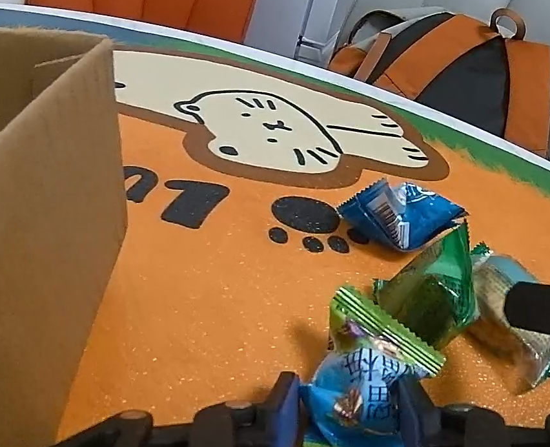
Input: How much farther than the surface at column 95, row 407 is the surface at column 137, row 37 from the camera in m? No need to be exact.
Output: 0.29 meters
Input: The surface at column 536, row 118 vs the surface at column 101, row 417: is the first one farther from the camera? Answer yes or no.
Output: Yes
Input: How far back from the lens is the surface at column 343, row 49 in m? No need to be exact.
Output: 0.74 meters
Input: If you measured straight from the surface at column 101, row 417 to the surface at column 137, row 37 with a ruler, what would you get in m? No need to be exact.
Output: 0.39 meters
